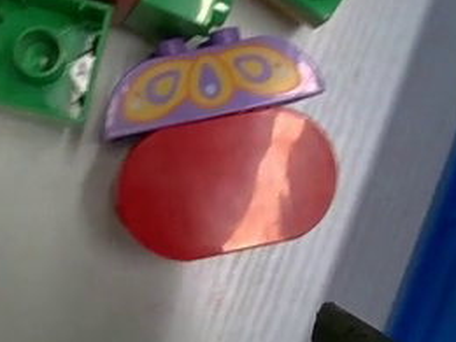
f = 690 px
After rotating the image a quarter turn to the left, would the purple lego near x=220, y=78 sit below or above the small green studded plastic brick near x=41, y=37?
above
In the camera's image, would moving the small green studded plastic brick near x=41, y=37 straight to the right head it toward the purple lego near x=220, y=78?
yes
